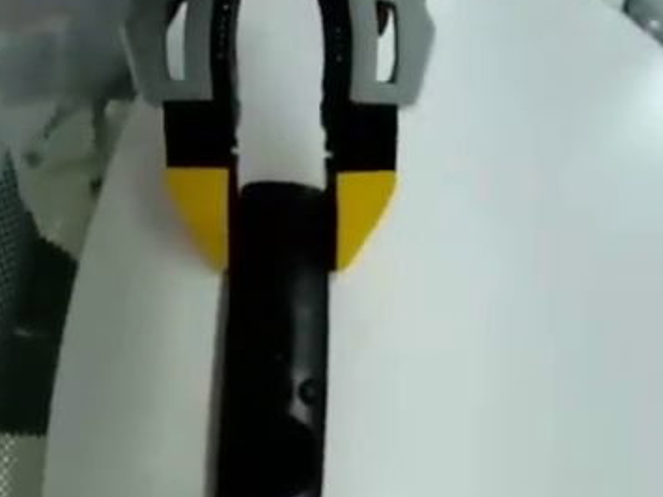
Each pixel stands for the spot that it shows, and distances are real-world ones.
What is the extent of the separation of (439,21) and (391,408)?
28.5 centimetres

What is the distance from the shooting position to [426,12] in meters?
0.110

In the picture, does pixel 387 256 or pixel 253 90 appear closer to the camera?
pixel 387 256

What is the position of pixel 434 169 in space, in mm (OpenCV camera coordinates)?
(54, -42, 199)

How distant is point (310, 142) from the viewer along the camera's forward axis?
191 millimetres

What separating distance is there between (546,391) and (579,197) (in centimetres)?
12.9

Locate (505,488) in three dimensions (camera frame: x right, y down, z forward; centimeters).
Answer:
(8.1, 9.8, 13.8)

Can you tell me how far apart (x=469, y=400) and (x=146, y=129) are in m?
0.198

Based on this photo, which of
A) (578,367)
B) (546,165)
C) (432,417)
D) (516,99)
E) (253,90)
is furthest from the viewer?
(516,99)

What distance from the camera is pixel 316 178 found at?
0.182 m

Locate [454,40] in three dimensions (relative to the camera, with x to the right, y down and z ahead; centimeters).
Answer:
(9.9, -16.1, 26.3)

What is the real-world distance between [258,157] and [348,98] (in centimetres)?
7.3

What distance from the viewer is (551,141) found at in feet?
0.771

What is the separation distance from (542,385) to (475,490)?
5.9cm

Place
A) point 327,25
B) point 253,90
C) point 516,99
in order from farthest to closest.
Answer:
1. point 516,99
2. point 253,90
3. point 327,25

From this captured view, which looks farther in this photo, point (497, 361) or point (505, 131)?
point (505, 131)

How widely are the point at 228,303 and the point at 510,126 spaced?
0.205 meters

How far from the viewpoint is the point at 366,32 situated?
111mm

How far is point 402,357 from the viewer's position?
0.154m

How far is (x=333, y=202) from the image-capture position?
14.0cm

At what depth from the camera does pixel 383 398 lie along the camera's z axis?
145 mm

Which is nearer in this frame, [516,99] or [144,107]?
[144,107]

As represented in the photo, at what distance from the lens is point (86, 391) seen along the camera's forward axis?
123 millimetres
